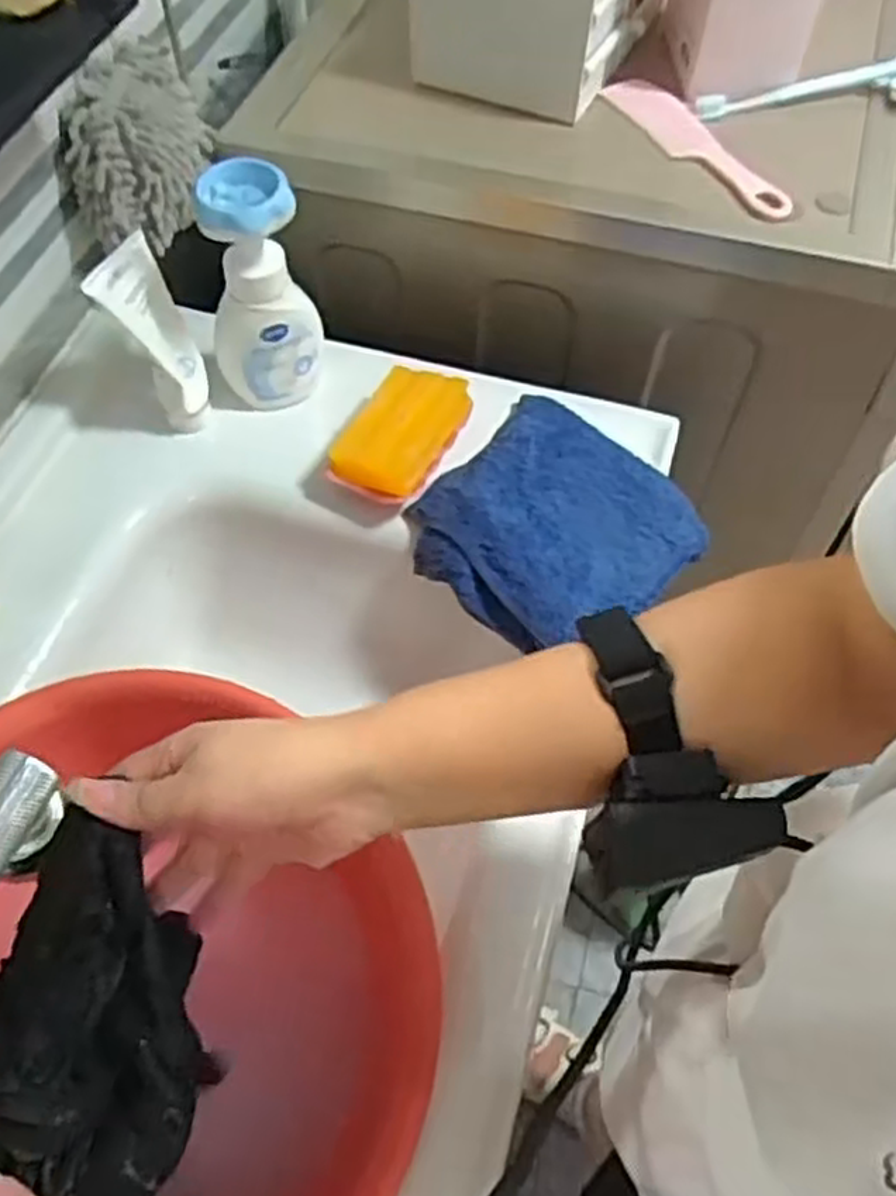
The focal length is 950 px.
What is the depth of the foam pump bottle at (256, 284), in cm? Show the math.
Endpoints: (241, 157), (278, 409)
Actual size: about 20.0 cm
Apparent size = sqrt((278 - 241)^2 + (409 - 157)^2) = 255 px
Depth = focal length * actual size / apparent size = 950 * 20.0 / 255 = 74.5 cm
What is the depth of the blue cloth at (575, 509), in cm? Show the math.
Endpoints: (473, 455), (638, 613)
Actual size: about 17.3 cm
Apparent size = sqrt((638 - 473)^2 + (613 - 455)^2) = 228 px
Depth = focal length * actual size / apparent size = 950 * 17.3 / 228 = 72.1 cm
